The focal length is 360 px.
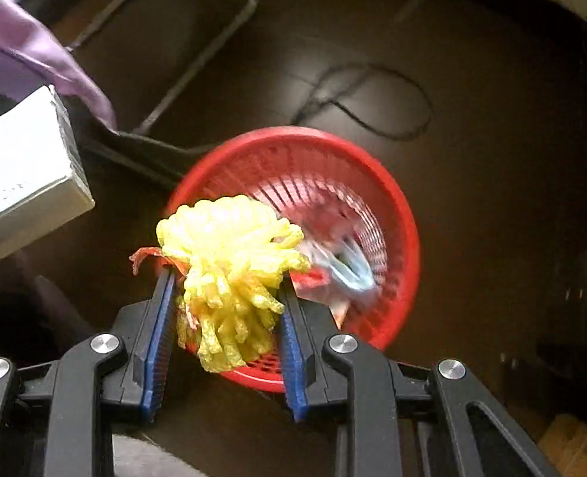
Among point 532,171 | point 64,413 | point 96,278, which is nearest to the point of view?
point 64,413

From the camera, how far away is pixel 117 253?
30.62 inches

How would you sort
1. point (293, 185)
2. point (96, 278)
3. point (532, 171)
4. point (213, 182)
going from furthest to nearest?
point (96, 278) → point (532, 171) → point (293, 185) → point (213, 182)

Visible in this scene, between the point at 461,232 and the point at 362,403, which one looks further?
the point at 461,232

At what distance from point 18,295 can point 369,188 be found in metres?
0.738

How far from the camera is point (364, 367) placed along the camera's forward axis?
77 mm

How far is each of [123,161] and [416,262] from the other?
33.4cm

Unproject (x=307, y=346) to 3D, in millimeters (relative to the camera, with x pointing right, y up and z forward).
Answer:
(4, -26, 85)

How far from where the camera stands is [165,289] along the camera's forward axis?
0.102 m

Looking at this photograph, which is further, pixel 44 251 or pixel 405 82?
pixel 44 251

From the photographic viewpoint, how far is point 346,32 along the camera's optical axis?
732 millimetres

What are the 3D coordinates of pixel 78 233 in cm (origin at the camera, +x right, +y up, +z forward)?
(-53.1, -0.2, 79.9)

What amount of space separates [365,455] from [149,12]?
1107 mm

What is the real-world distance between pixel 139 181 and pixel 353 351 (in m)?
0.439

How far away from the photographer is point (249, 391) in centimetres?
68.5

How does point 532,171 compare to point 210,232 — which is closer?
point 210,232

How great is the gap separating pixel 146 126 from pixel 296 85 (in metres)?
0.365

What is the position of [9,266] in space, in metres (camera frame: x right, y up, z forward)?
(-0.660, -0.095, 0.672)

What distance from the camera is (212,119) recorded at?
0.762m

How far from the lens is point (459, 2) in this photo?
2.282 feet

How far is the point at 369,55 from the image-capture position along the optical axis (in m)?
0.720

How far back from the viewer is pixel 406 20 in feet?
2.337

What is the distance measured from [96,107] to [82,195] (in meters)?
0.232
